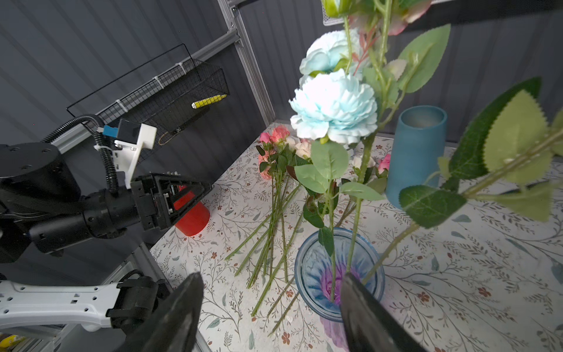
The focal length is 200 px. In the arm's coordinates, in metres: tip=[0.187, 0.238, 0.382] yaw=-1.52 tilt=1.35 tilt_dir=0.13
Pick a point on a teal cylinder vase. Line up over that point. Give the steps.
Teal cylinder vase: at (419, 143)
Spot straight below the gripper: below the image
Offset right in the image ~ 0.221 m
Offset up in the image ~ 0.252 m
Image right, in the arm's axes = (cos(yaw), sin(yaw)) = (cos(-1.52), sin(-1.52)) = (0.051, -0.999)
Image up, in the arm's axes = (-sin(yaw), cos(yaw)) = (0.999, 0.051)
Move = offset right * image right + offset up * image up = 0.221 * (0.051, -0.999) + 0.252 * (0.999, 0.051) = (0.263, -0.208) m
New position = tip + move = (0.187, 0.238) + (0.263, -0.208) = (0.450, 0.030) m
Distance to move = sqrt(0.263**2 + (-0.208)**2) = 0.335 m
Lined up to begin with (within 0.02 m)? 0.335 >= 0.02, so no
